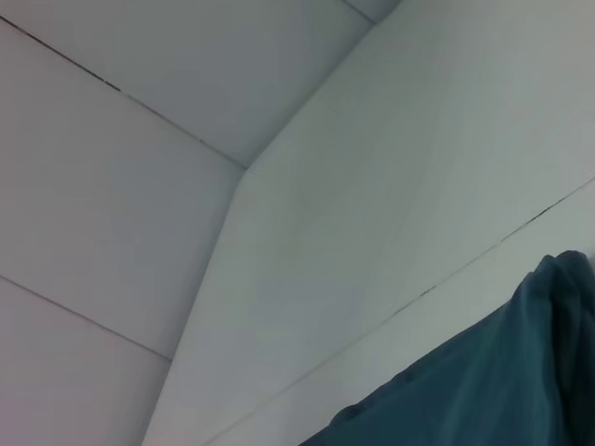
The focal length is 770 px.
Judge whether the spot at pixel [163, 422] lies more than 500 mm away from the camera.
yes
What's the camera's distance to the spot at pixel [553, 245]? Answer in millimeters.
around 437 mm
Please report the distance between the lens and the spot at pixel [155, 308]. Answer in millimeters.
around 1137 mm
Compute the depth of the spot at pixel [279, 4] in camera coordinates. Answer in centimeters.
around 107.0 cm
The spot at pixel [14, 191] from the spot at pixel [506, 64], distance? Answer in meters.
around 0.734 m
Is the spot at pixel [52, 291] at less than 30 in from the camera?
no
